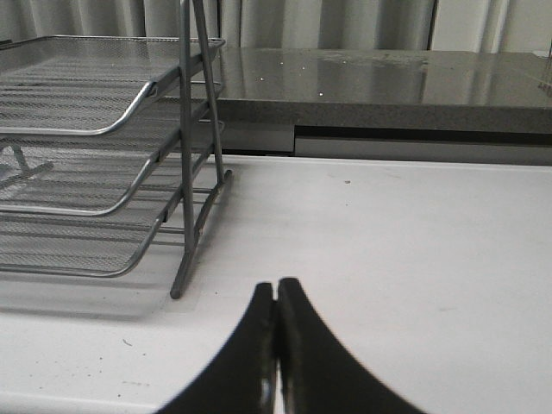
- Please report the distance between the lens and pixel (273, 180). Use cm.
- Around 61.8cm.
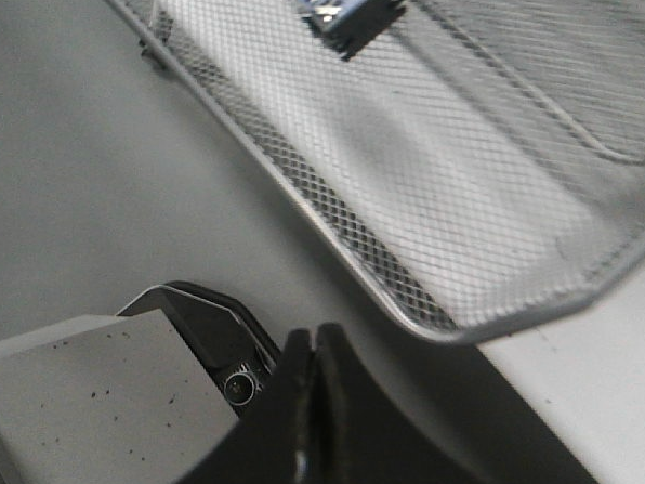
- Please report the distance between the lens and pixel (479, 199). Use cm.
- Around 28.4cm.
